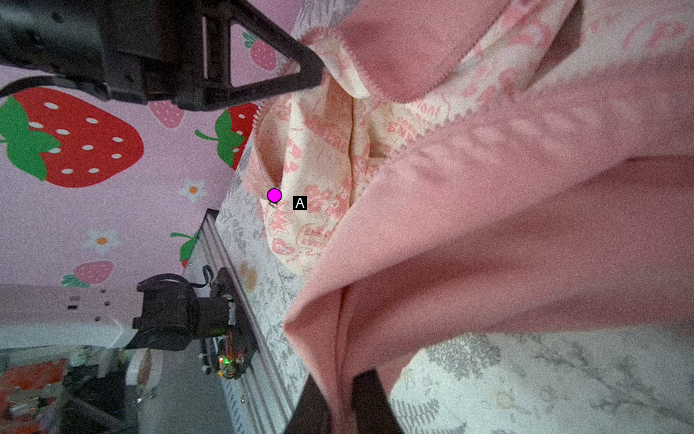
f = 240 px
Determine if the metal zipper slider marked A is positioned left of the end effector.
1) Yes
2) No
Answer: 1
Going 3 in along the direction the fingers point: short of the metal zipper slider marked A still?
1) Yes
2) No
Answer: 1
